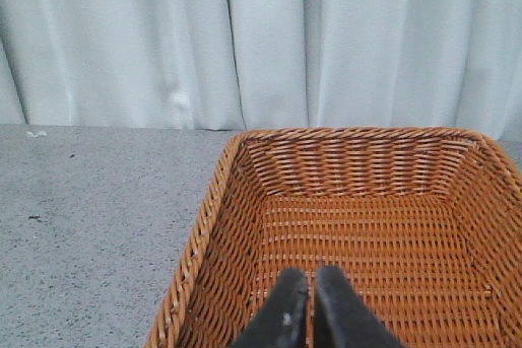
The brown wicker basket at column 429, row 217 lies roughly 0.334 m from the fingertips.
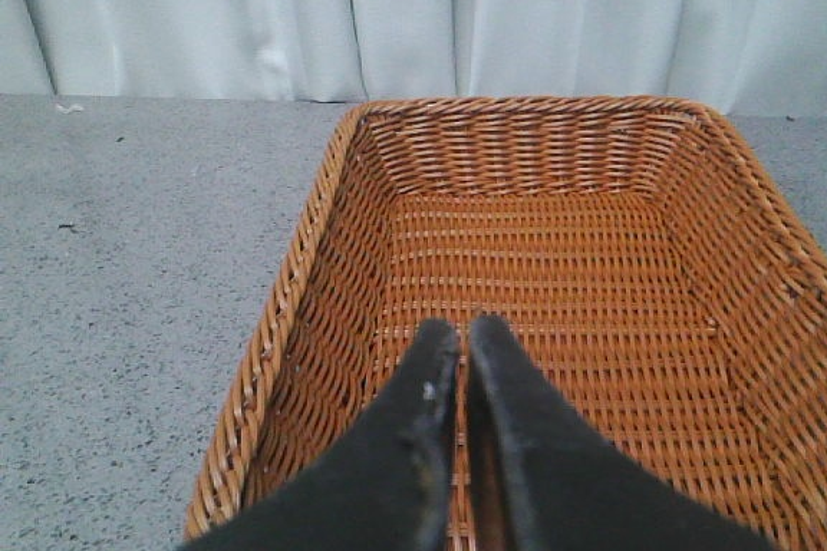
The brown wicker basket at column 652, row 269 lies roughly 0.300 m from the fingertips.
